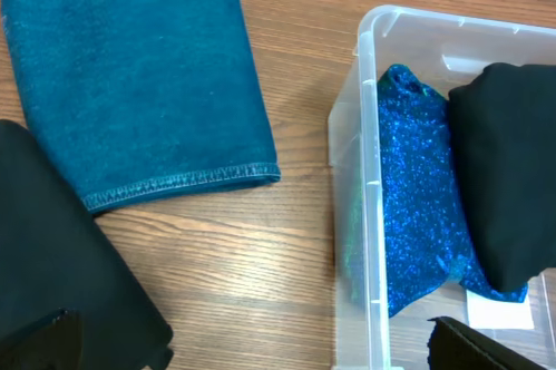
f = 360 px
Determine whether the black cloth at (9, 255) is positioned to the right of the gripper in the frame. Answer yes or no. No.
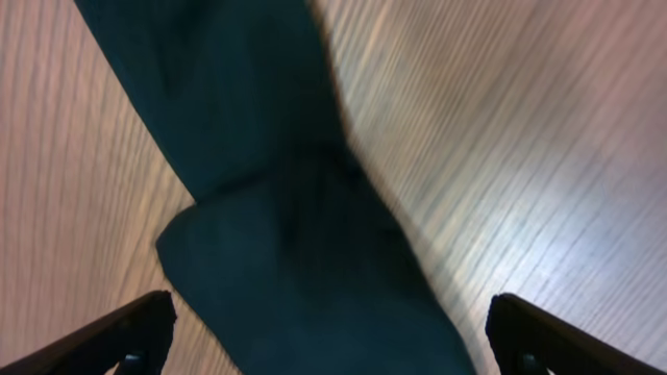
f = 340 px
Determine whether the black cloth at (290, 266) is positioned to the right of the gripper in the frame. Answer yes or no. No.
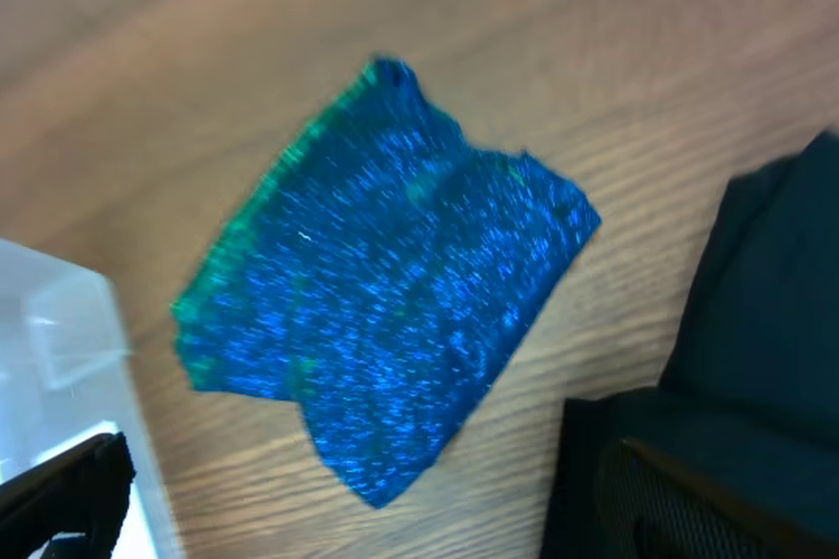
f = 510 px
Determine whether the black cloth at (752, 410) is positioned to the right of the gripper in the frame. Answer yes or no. Yes.
